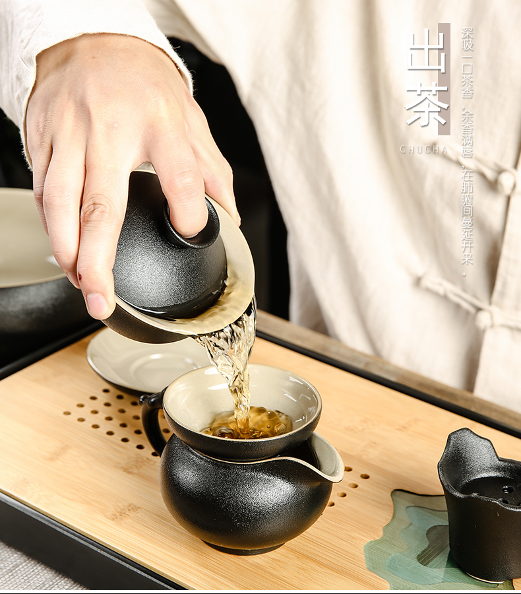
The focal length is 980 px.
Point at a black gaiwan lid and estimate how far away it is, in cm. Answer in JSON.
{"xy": [166, 257], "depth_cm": 51.7}
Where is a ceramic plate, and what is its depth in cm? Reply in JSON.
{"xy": [142, 361], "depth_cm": 70.6}
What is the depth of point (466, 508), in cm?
50.3
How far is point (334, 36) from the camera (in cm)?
78.6
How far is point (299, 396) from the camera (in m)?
0.568
